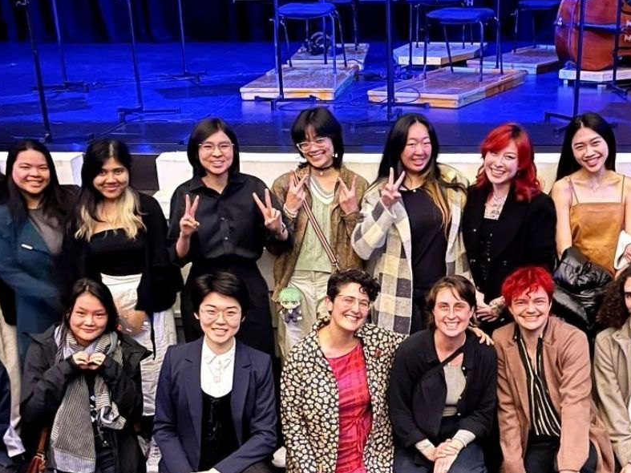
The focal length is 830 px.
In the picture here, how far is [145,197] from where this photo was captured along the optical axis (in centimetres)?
309

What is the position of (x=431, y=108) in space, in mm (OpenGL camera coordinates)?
(702, 772, -4948)

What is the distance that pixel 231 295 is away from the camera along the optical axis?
2.68 m

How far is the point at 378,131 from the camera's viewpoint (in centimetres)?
438

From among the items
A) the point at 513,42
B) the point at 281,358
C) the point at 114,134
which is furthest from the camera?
the point at 513,42

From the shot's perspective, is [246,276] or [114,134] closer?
[246,276]

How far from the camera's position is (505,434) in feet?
9.24

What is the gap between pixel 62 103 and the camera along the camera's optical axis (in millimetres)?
5554

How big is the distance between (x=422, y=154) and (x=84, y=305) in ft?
4.14

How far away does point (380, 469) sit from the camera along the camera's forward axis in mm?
2762

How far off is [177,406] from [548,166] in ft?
5.85

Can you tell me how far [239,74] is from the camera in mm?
6662

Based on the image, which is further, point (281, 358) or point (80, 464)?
point (281, 358)

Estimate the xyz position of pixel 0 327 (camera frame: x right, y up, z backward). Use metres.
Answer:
(-1.21, -0.35, -3.27)

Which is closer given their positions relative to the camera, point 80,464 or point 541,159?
point 80,464

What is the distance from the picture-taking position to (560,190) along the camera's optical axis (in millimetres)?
2979

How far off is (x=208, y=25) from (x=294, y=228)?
704 centimetres

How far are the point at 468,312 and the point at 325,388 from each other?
1.72ft

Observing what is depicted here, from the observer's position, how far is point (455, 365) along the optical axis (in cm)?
278

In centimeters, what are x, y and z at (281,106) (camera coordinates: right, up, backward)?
(-21, 81, -518)

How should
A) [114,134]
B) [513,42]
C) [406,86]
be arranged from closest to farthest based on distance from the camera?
[114,134]
[406,86]
[513,42]

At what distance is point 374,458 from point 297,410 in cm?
32

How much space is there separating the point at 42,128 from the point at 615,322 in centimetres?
330
